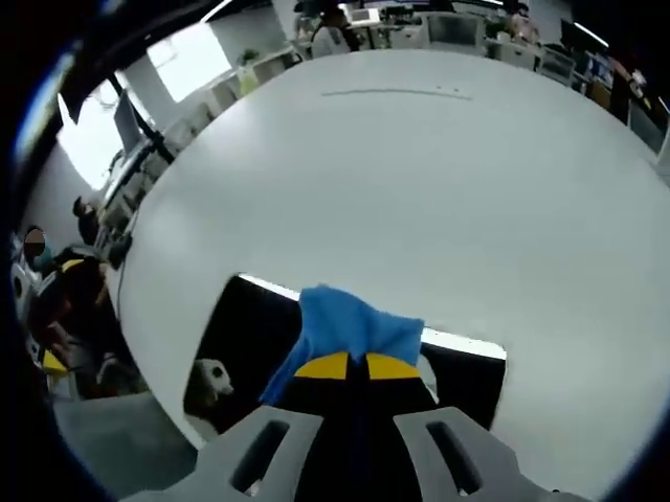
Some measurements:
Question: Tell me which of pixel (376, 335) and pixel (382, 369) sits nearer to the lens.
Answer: Pixel (382, 369) is closer to the camera.

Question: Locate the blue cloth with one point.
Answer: (351, 325)

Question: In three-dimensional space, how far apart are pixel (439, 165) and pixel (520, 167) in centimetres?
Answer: ~10 cm

